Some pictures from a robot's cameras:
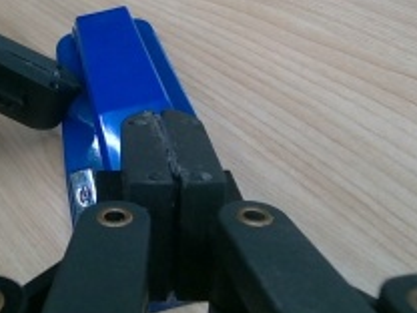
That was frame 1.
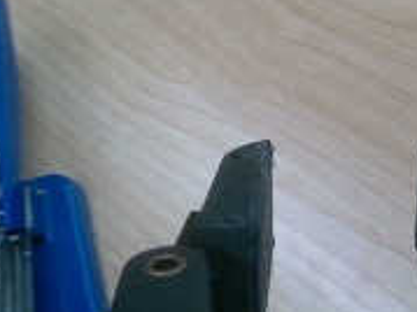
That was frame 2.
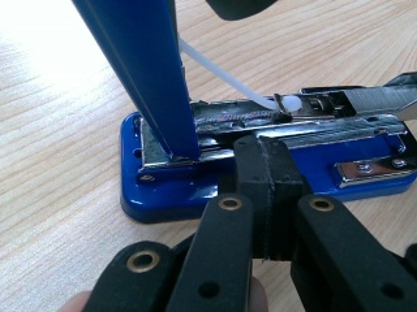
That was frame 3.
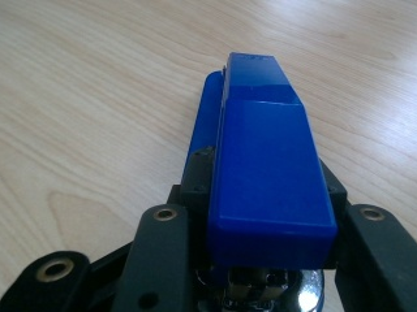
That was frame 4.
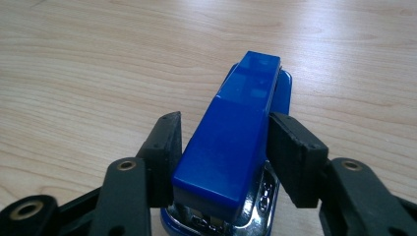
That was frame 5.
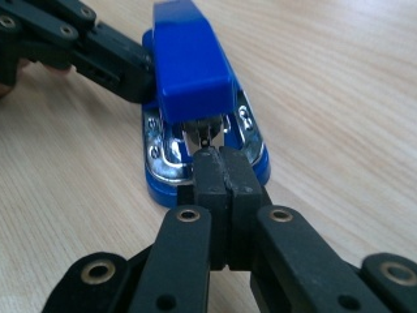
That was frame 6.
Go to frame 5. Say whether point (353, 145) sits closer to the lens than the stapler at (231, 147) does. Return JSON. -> {"result": false}
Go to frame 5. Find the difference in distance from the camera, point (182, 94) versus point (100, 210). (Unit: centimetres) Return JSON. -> {"result_cm": 12.0}
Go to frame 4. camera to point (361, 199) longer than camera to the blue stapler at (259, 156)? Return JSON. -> {"result": true}
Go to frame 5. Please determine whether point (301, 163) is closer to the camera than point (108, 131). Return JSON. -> {"result": true}
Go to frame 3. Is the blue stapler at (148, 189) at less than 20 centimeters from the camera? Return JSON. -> {"result": true}
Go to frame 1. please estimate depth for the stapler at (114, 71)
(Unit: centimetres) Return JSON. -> {"result_cm": 14.8}
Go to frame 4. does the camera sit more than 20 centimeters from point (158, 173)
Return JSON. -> {"result": false}
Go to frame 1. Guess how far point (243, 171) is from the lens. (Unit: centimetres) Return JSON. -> {"result_cm": 17.6}
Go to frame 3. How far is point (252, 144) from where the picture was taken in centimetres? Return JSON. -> {"result_cm": 8.1}
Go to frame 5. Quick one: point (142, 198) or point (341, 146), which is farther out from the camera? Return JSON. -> {"result": "point (341, 146)"}
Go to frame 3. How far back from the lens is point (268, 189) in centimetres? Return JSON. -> {"result_cm": 6.1}
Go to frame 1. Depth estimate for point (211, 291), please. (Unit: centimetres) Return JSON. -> {"result_cm": 8.0}
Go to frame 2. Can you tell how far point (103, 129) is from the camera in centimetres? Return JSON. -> {"result_cm": 21.8}
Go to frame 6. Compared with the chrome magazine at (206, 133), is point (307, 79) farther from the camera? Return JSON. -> {"result": true}
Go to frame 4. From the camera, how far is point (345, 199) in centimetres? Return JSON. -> {"result_cm": 7.4}
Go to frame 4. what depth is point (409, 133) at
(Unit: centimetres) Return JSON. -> {"result_cm": 15.8}
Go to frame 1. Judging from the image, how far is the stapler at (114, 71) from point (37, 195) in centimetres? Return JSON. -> {"result_cm": 6.0}
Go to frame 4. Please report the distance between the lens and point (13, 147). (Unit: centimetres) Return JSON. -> {"result_cm": 14.6}
